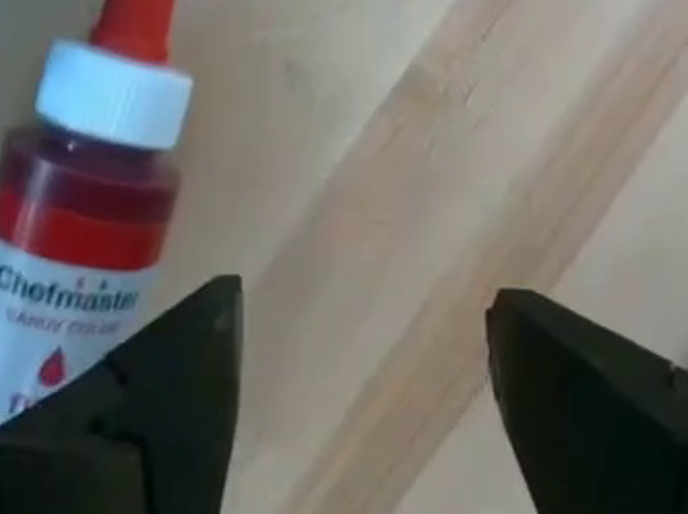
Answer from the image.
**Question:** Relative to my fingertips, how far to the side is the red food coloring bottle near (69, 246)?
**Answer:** 54 millimetres left

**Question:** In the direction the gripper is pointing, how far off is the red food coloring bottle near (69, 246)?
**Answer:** 14 millimetres

